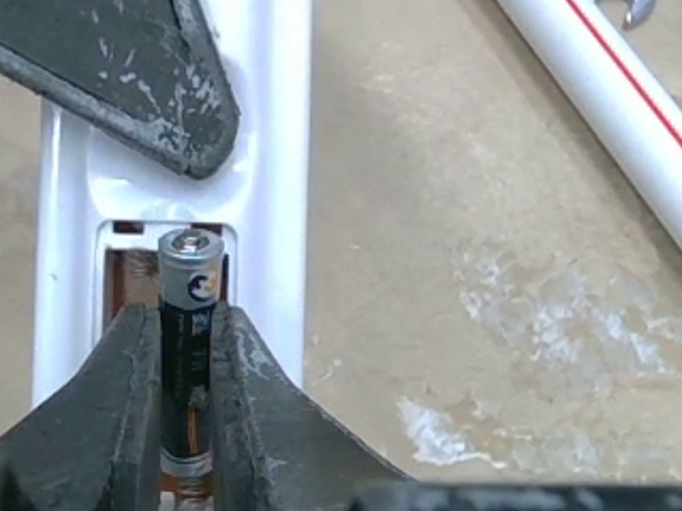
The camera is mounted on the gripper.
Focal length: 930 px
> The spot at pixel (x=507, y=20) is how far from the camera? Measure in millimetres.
347 millimetres.
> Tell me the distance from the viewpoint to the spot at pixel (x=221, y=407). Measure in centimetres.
9.8 centimetres.
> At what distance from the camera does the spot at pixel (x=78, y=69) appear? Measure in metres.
0.147 metres.
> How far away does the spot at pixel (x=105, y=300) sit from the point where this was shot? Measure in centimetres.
15.9 centimetres.
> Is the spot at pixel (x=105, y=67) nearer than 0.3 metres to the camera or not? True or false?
True.
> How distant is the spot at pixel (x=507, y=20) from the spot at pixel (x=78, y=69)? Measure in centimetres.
23.2 centimetres.
